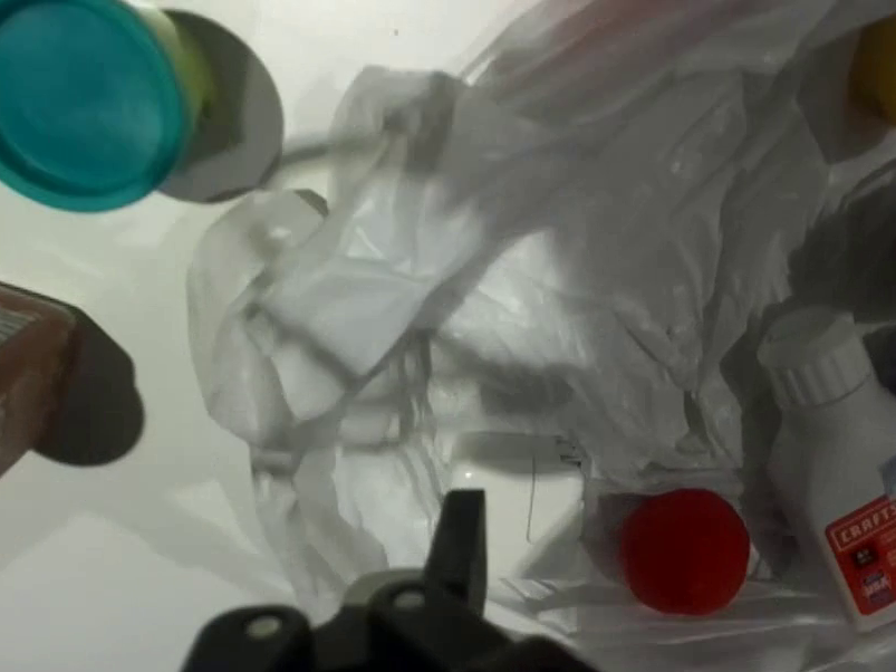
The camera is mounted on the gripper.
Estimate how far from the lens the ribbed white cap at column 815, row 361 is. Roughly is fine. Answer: 26 centimeters.
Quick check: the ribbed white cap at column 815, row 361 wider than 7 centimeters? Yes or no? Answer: No.
